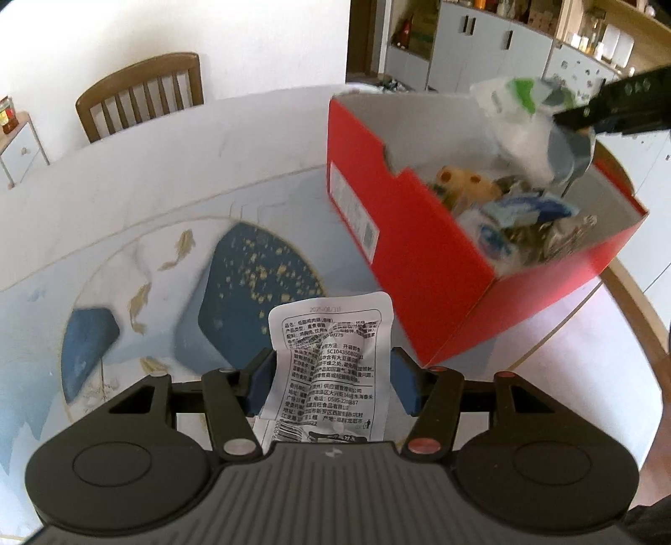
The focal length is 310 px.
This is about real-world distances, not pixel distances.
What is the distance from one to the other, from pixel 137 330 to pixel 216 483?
0.711 ft

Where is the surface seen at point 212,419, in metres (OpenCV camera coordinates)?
(-0.028, 0.034, 0.065)

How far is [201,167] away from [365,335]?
320 millimetres

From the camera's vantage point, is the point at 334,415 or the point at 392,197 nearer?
the point at 334,415

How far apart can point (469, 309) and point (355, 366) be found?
6.5cm

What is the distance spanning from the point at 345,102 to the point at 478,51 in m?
2.178

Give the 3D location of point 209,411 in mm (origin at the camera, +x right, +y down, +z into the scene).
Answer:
(-30, 33, 69)

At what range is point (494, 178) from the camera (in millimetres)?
362

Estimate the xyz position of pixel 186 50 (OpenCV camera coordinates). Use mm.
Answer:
(-508, -797, 791)

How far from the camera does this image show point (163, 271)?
0.827 feet

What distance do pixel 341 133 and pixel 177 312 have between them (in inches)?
7.79

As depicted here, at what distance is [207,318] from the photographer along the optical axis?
0.753ft

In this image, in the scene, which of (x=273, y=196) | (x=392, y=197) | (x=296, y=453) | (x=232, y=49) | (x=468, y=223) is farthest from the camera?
(x=232, y=49)

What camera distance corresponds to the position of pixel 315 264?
0.269 m

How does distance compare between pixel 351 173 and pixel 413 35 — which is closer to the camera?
pixel 351 173

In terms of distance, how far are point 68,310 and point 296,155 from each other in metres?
0.316

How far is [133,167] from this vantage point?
0.356 metres

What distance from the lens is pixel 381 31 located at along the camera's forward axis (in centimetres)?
225.4

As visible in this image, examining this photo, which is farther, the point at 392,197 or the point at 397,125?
the point at 397,125

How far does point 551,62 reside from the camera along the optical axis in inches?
44.52

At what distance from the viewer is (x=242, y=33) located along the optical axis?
32.86 inches

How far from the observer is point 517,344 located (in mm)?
228

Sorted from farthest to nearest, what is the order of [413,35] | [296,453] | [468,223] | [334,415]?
[413,35], [468,223], [334,415], [296,453]
